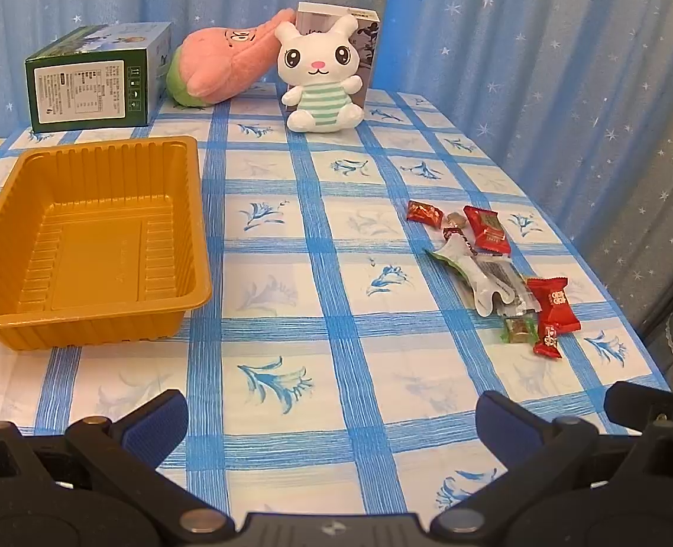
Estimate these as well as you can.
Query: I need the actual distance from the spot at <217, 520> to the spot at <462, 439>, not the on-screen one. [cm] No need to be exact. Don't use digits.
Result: Thirty centimetres.
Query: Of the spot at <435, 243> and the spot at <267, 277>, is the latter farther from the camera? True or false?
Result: False.
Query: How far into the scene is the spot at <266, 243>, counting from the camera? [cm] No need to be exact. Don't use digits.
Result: Forty-six centimetres.
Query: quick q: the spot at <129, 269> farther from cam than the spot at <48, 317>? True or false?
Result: True.
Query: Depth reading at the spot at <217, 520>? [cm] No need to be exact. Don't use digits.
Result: Six centimetres.
